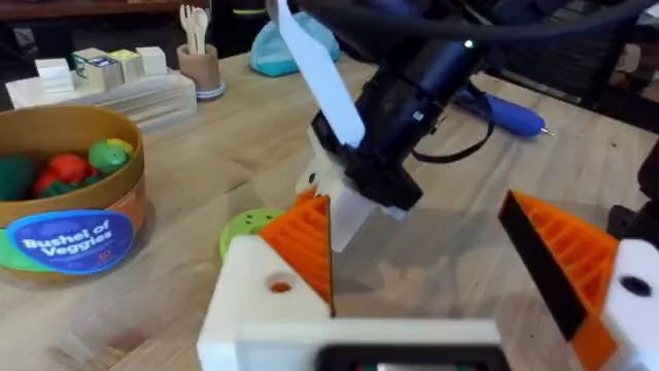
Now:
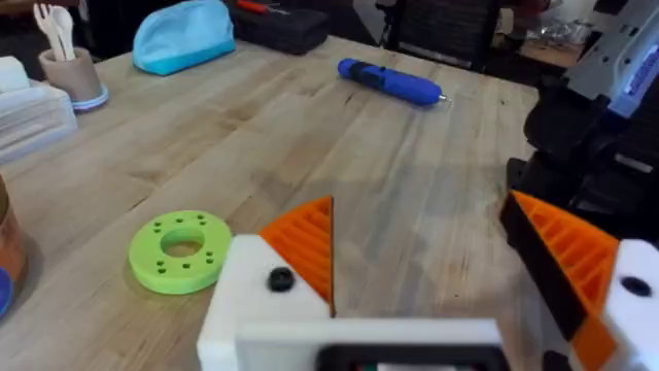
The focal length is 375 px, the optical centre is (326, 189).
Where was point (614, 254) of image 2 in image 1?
on the gripper
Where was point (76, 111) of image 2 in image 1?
[198, 99]
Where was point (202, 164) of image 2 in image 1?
[295, 161]
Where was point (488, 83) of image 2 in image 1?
[599, 123]
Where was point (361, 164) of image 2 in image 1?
[447, 185]
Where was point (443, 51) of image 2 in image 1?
[550, 82]
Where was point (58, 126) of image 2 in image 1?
[181, 110]
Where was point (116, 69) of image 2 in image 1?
[234, 66]
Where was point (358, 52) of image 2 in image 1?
hidden
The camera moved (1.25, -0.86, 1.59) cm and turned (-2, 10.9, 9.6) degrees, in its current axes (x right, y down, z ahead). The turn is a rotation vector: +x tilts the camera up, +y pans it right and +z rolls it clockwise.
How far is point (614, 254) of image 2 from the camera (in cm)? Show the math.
In image 1: it moves with the camera, so can't triangulate
Estimated depth ~ 15.6 cm
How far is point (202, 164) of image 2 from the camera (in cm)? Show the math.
In image 1: (295, 161)
Lens distortion: small
Without the rotation = (295, 161) rotated by (2, -10.9, -9.6) degrees = (216, 158)
Parallax in x = 216 - 202 = 14 px
Pixels from centre = 216 - 326 = -110 px
Depth = (focal length * move right - pixels from centre * move ahead) / parallax = (375 * 1.25 - (-110) * 1.59) / 14 = (468.75 - (-174.9)) / 14 = 643.65 / 14 = 46.0 cm
